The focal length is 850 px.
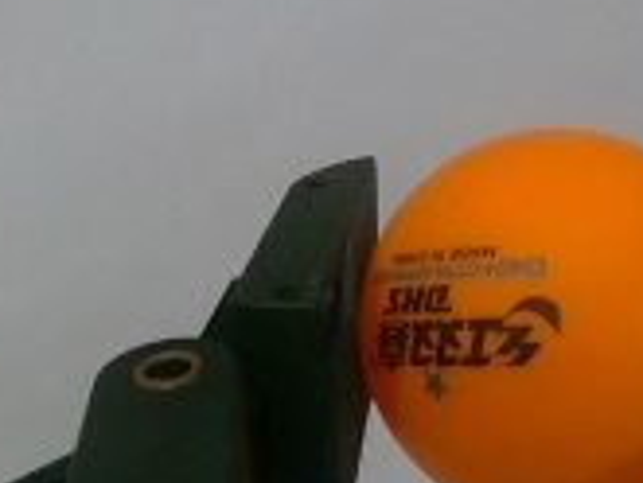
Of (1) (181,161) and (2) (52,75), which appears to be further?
(2) (52,75)

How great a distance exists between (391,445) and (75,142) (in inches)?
5.57

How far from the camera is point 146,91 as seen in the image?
294mm

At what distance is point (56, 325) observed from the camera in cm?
25.2

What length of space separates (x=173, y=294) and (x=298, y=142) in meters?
0.06

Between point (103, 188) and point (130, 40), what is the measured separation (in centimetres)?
6.2

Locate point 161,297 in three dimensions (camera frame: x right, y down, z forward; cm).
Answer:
(-4.5, 1.6, 25.5)

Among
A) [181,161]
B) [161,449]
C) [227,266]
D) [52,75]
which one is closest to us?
[161,449]

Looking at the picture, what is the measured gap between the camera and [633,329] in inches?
2.98

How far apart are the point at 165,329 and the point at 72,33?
0.400 ft

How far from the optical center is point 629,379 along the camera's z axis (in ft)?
0.25

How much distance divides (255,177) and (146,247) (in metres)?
0.04

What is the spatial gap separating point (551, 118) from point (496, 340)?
21.7cm

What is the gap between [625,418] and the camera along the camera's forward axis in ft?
0.25

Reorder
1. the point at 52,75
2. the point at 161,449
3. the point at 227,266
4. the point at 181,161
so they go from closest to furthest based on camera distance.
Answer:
the point at 161,449 < the point at 227,266 < the point at 181,161 < the point at 52,75

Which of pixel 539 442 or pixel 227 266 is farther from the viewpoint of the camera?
pixel 227 266

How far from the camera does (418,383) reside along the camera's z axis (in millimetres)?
83

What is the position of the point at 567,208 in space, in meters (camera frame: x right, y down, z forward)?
(0.024, -0.003, 0.081)

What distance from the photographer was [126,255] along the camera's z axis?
0.26 meters

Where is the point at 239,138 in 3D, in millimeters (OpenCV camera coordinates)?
(-25, -34, 283)

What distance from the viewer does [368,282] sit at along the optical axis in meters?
0.09

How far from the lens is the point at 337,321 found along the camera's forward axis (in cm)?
8.1
